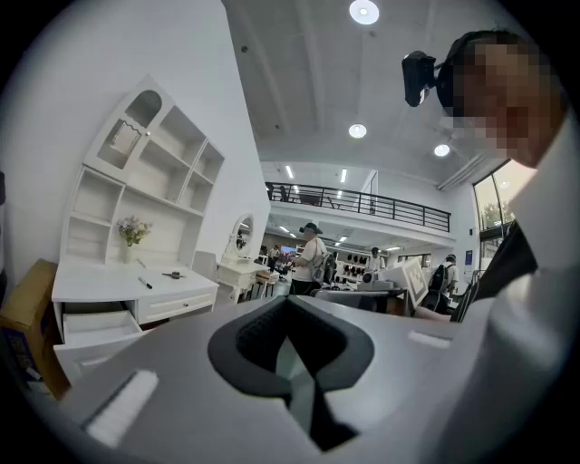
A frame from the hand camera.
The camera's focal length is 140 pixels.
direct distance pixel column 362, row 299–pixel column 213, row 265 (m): 1.84
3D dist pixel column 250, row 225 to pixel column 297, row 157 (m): 3.74
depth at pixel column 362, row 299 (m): 0.14
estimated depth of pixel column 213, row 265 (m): 1.61
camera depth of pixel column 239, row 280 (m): 1.59
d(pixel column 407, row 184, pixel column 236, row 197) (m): 6.31
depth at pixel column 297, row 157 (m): 4.80
